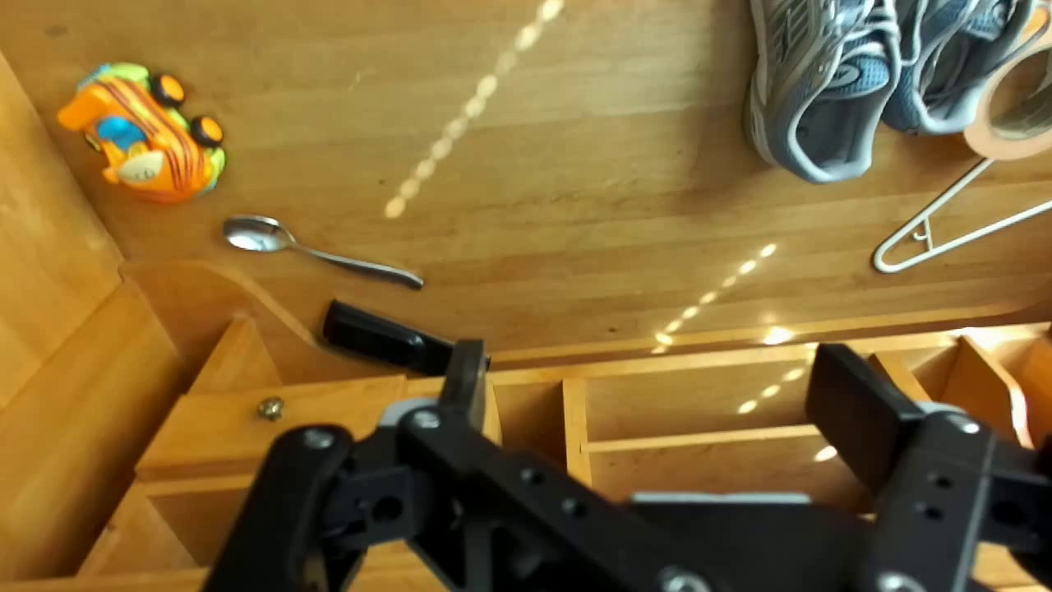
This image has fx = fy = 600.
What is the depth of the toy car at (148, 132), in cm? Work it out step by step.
Real size ≈ 9.5 cm
Endpoints: (102, 174), (184, 101)
Apparent size = sqrt((184 - 102)^2 + (174 - 101)^2) = 110 px
Distance = focal length * real size / apparent size = 600 * 9.5 / 110 = 51.8 cm
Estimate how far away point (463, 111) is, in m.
0.558
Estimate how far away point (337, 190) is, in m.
0.602
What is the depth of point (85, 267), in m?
0.594
